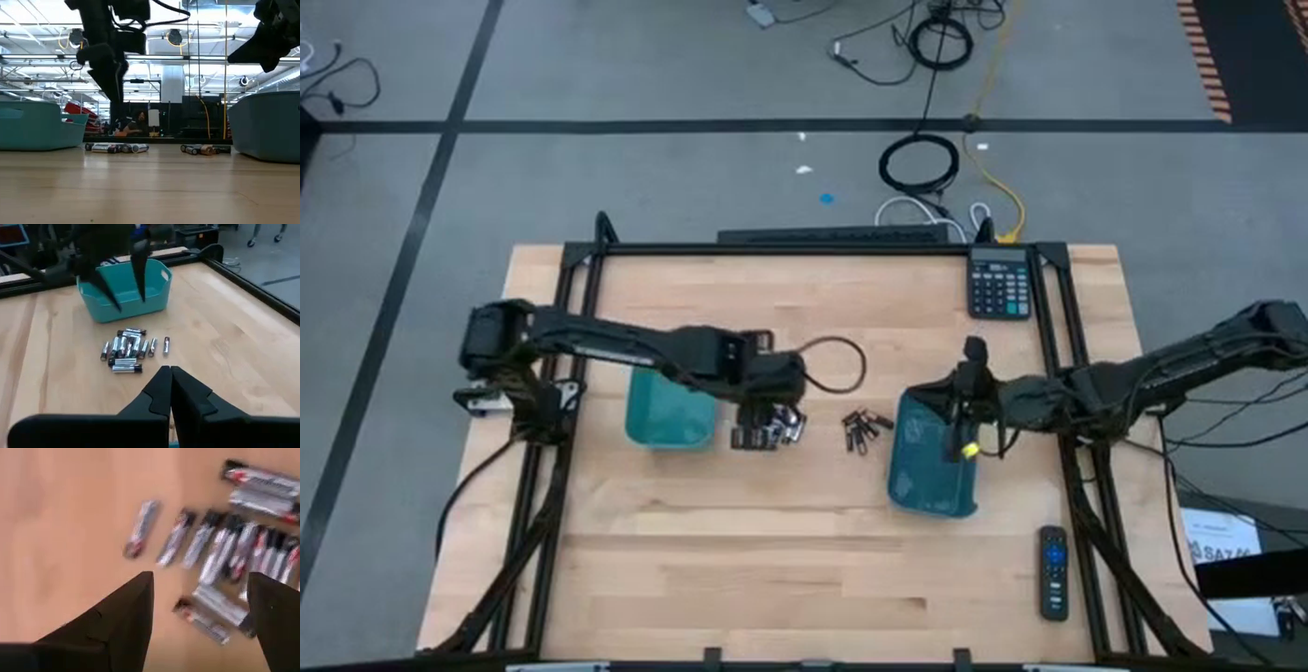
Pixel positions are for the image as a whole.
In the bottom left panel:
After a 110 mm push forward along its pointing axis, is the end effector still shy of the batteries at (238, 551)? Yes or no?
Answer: No.
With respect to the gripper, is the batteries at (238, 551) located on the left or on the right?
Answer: right
